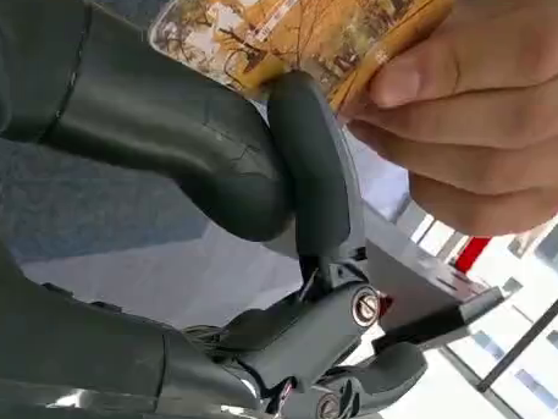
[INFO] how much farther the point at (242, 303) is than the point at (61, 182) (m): 1.40
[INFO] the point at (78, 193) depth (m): 1.64
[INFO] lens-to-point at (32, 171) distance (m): 1.48
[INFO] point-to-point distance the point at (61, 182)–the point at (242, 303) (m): 1.58
